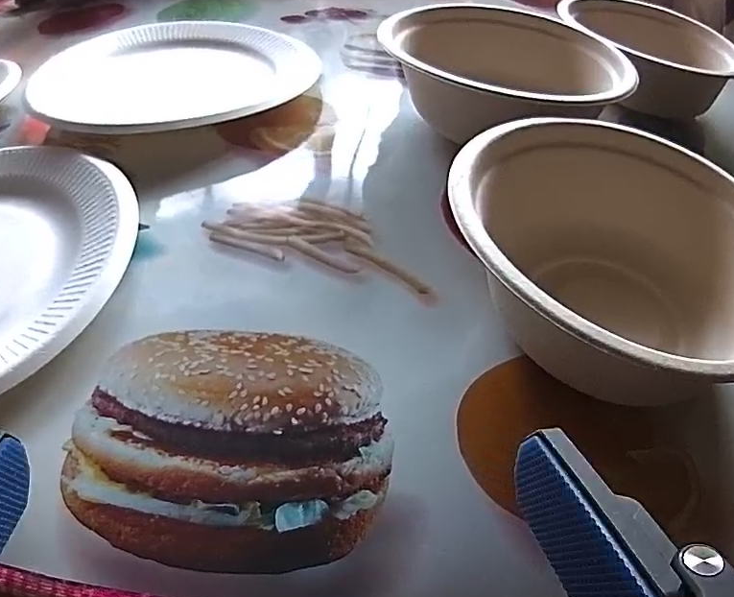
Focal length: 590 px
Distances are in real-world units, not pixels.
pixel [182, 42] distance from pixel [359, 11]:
6.2 in
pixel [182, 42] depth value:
14.4 in
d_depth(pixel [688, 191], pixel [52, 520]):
2.8 in
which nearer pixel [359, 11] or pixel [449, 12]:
pixel [449, 12]
